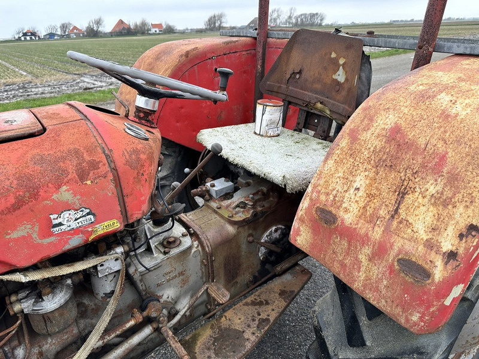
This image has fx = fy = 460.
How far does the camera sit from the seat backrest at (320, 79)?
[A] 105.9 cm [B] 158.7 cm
B
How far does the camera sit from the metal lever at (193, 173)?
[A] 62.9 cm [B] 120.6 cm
B
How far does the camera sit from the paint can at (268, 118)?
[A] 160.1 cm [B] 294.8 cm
A
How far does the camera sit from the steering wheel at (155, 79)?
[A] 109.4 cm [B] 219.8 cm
A
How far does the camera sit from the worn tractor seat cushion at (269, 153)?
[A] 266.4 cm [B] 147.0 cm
B
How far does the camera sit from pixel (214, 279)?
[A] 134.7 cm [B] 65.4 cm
A
